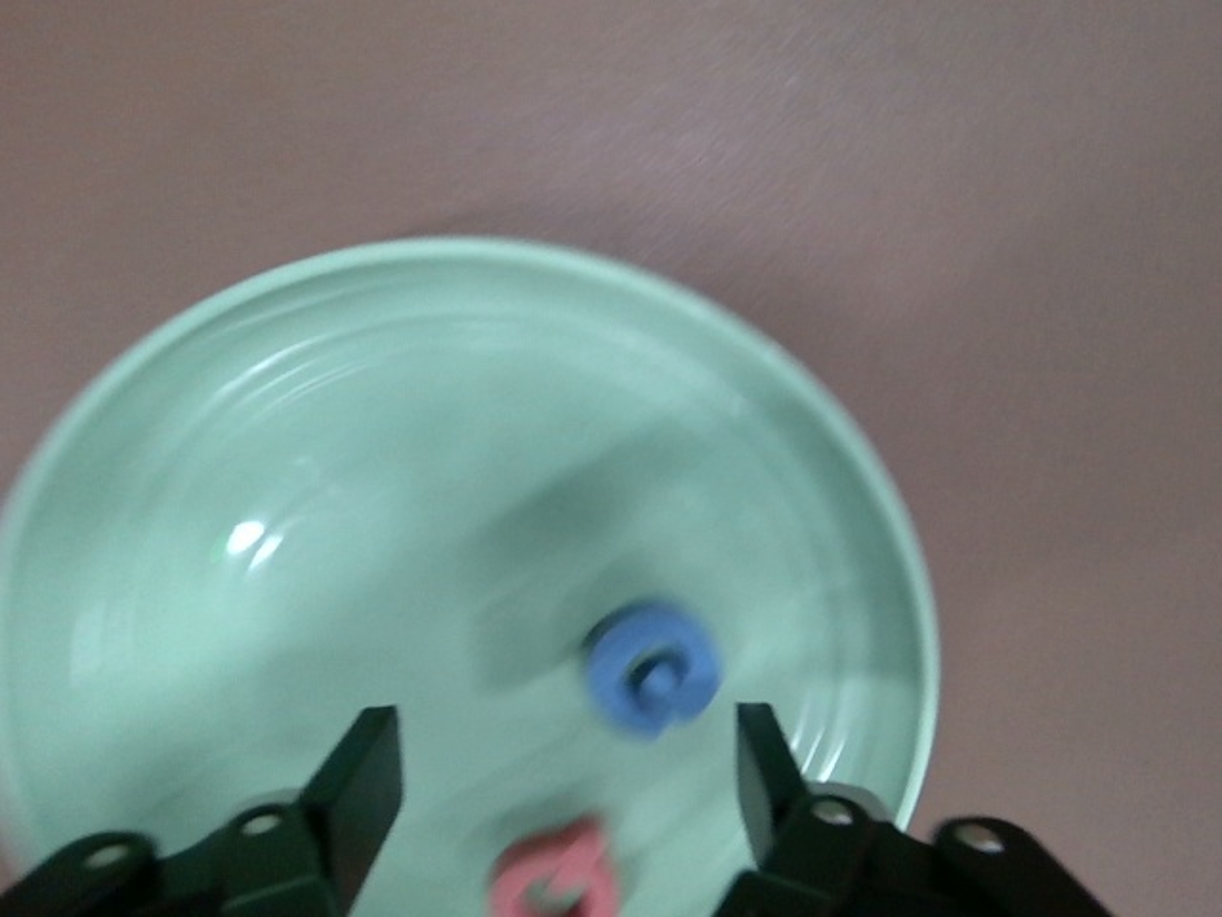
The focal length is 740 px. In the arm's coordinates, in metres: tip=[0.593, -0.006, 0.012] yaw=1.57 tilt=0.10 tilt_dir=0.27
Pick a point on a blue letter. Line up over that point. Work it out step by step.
Blue letter: pixel (652, 671)
Where the gripper would land: (568, 696)
Gap right in the image ≈ 0.020 m
Gap up in the image ≈ 0.008 m
Image right, in the arm's axes = (cos(yaw), sin(yaw)) = (cos(1.57), sin(1.57)) = (0.001, 1.000)
Image up, in the arm's axes = (-sin(yaw), cos(yaw)) = (-1.000, 0.001)
Move = gap right × image right + gap up × image up = 0.020 × (0.001, 1.000) + 0.008 × (-1.000, 0.001) = (-0.008, 0.020) m
Goal = tip + move = (0.593, -0.006) + (-0.008, 0.020) = (0.585, 0.014) m
Length of the move = √((-0.008)² + 0.020²) = 0.022 m
Lined up before moving (within 0.02 m)? 0.022 ≥ 0.02, so no
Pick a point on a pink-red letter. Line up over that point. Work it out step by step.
Pink-red letter: pixel (550, 872)
Where the gripper would land: (568, 696)
Gap right in the image ≈ -0.005 m
Gap up in the image ≈ -0.047 m
Image right, in the arm's axes = (cos(yaw), sin(yaw)) = (cos(1.57), sin(1.57)) = (0.001, 1.000)
Image up, in the arm's axes = (-sin(yaw), cos(yaw)) = (-1.000, 0.001)
Move = gap right × image right + gap up × image up = -0.005 × (0.001, 1.000) + (-0.047) × (-1.000, 0.001) = (0.047, -0.005) m
Goal = tip + move = (0.593, -0.006) + (0.047, -0.005) = (0.640, -0.011) m
Length of the move = √(0.047² + (-0.005)²) = 0.047 m
Lined up before moving (within 0.02 m)? 0.047 ≥ 0.02, so no
